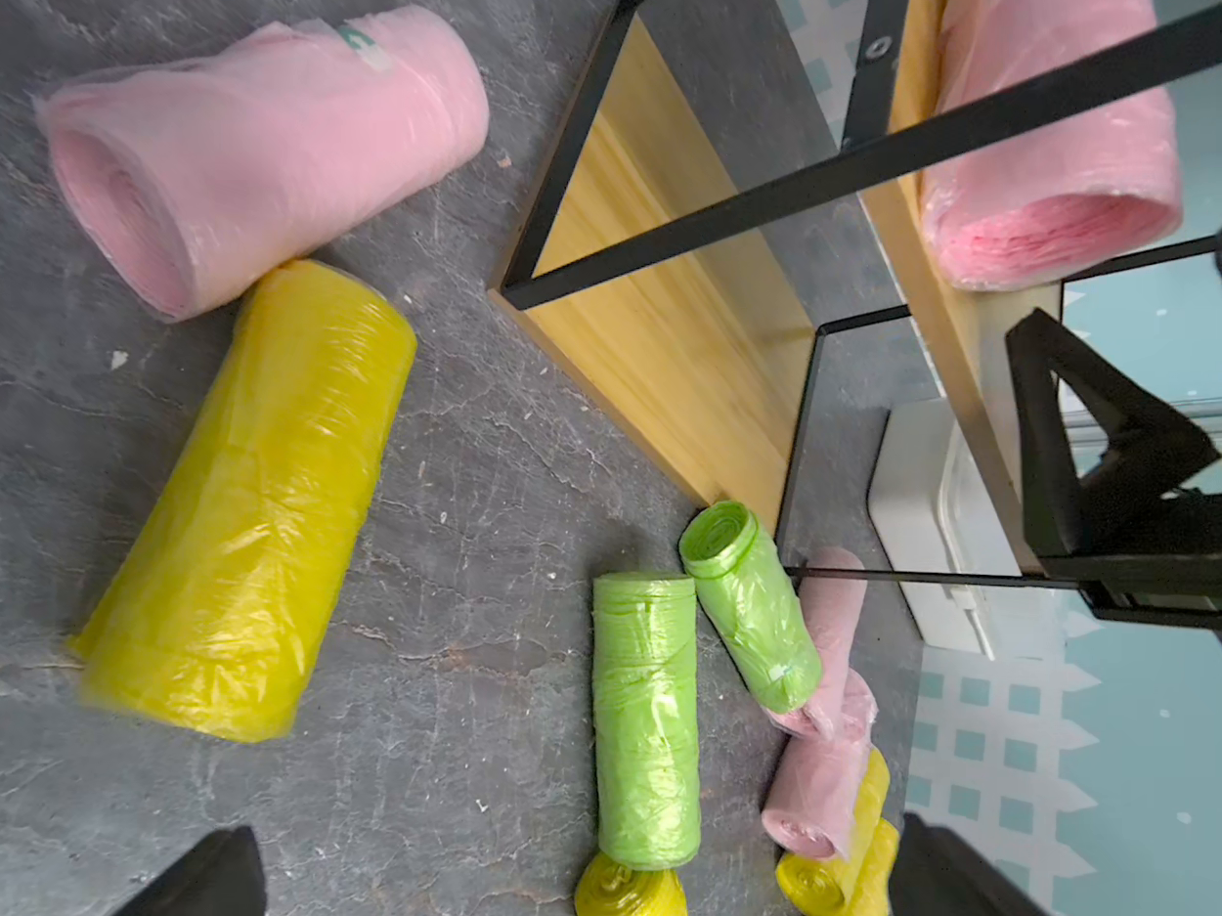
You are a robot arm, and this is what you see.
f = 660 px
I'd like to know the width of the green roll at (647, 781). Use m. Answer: Best guess: 0.050 metres.
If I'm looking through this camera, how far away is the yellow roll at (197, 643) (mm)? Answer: Looks like 172 millimetres.
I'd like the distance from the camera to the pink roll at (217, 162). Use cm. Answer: Close to 17.5 centimetres.
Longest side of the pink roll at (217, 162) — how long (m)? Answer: 0.139 metres or so.
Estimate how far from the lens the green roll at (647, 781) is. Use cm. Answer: Approximately 31.7 centimetres.
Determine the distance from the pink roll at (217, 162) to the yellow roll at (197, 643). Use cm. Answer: Approximately 12.0 centimetres.
